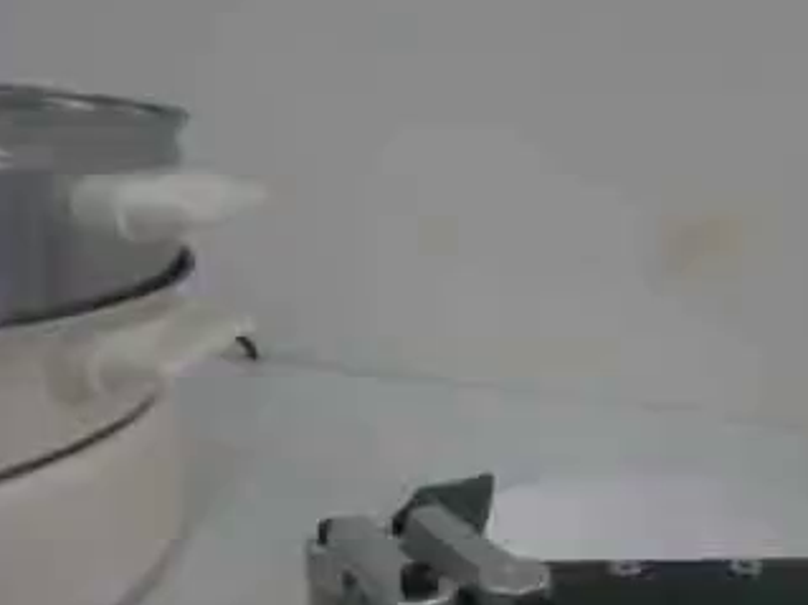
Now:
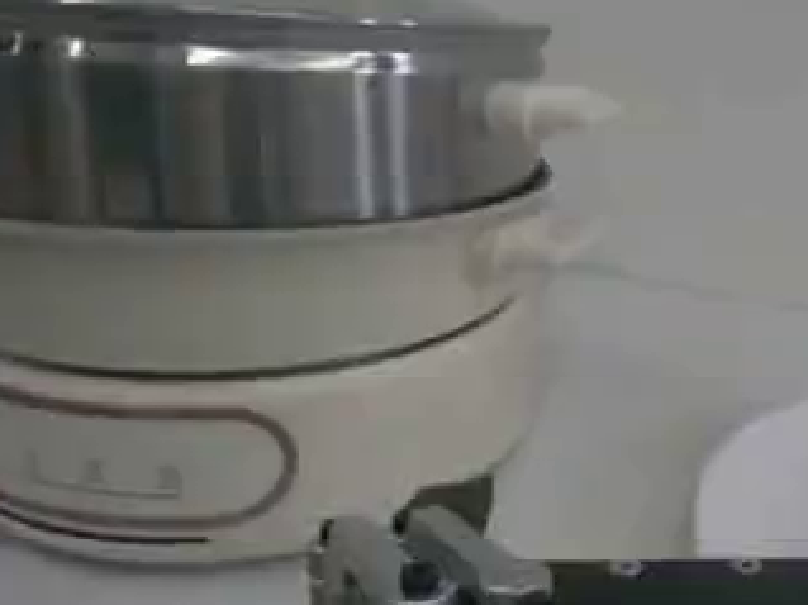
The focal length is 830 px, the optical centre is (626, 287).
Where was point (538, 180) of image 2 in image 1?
[175, 274]
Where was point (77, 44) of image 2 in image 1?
out of view
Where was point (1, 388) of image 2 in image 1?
out of view
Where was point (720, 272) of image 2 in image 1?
[451, 360]
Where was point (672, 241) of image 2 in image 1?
[400, 331]
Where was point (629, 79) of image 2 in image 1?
[350, 165]
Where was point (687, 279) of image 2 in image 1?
[417, 369]
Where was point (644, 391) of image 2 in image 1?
[346, 495]
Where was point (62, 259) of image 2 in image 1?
out of view
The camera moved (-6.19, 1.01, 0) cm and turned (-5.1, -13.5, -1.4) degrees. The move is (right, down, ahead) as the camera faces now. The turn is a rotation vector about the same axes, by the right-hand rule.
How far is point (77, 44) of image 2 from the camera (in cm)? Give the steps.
Match in image 1: out of view, so can't triangulate
Estimated depth: about 26.3 cm
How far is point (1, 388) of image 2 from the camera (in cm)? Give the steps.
Match in image 1: out of view, so can't triangulate
Estimated depth: about 30.6 cm
